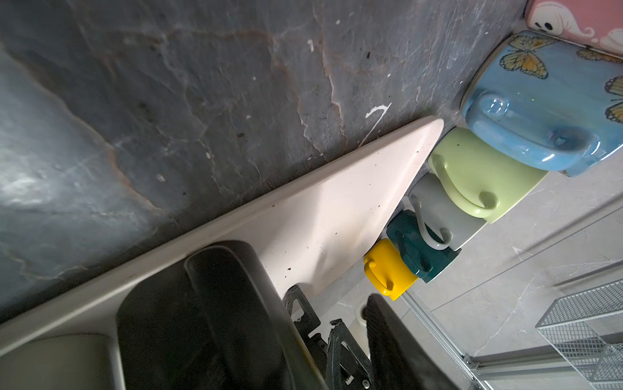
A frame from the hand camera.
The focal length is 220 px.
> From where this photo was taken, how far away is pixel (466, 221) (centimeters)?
30.5
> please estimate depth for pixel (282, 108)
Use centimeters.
9.9
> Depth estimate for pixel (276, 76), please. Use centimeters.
8.7
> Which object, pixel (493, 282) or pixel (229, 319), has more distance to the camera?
pixel (493, 282)
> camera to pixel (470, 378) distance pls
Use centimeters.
72.7
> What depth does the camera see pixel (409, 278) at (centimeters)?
42.6
